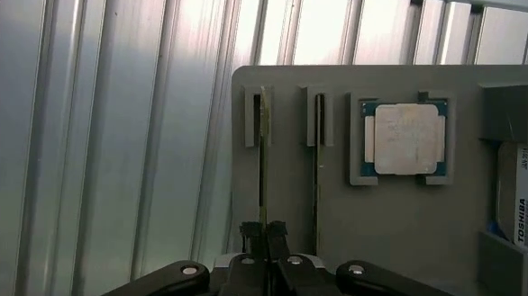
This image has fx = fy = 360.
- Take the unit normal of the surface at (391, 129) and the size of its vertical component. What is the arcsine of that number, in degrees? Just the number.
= 89
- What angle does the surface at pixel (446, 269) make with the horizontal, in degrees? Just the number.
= 0
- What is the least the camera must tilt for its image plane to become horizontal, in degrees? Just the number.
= 7
